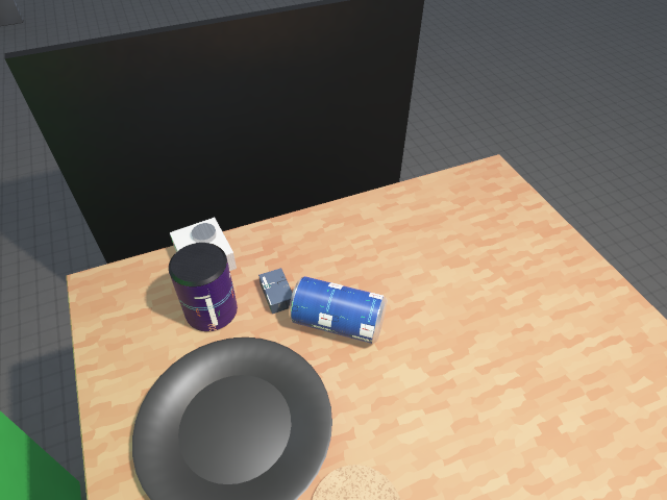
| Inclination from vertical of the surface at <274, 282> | 90° |
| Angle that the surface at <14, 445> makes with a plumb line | 0° |
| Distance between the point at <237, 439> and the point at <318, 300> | 195mm |
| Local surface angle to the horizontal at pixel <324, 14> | 90° |
